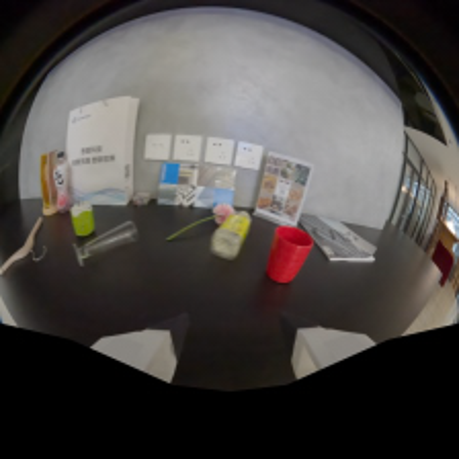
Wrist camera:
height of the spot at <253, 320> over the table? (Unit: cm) 0.0 centimeters.
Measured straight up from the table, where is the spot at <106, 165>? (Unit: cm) 13.4 centimeters.
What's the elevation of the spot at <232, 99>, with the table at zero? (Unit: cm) 37.0 centimeters.
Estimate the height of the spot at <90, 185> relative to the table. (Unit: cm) 7.0 centimeters.
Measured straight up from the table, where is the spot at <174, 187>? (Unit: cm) 5.6 centimeters.
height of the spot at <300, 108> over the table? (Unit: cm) 40.8 centimeters.
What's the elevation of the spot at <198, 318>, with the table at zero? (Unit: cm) 0.0 centimeters.
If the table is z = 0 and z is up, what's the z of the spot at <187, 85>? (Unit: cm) 40.9 centimeters.
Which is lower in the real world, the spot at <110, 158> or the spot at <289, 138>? The spot at <110, 158>.
